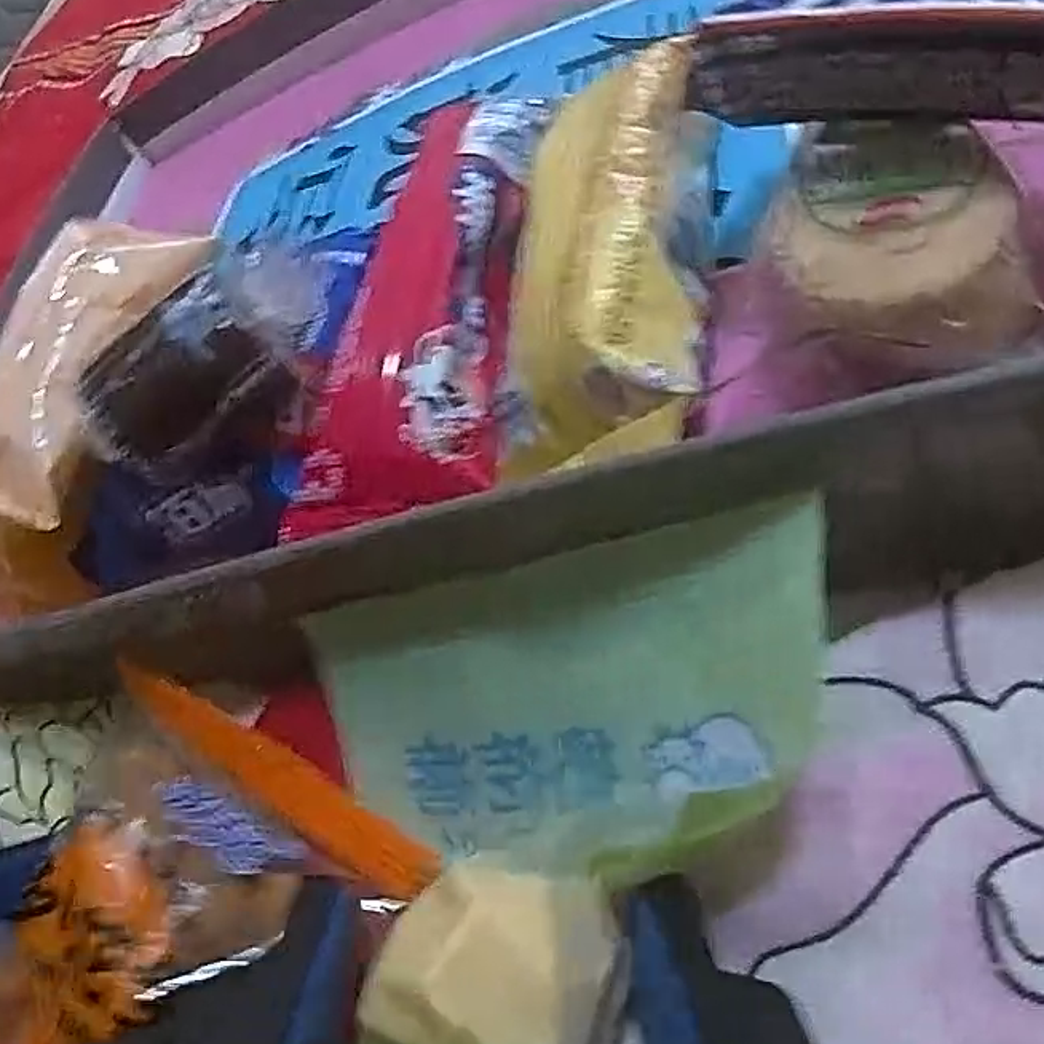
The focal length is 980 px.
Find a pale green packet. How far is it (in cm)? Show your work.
Position in the image: (618, 703)
Opposite edges: (560, 556), (639, 879)
Size in the image = sqrt((639 - 560)^2 + (879 - 556)^2) = 333 px
Physical size: about 3.9 cm
Depth = focal length * physical size / size in the image = 980 * 3.9 / 333 = 11.5 cm
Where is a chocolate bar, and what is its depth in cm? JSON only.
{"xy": [1035, 26], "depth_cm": 8.0}
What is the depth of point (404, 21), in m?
0.259
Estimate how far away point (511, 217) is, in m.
0.153
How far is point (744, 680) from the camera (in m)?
0.103
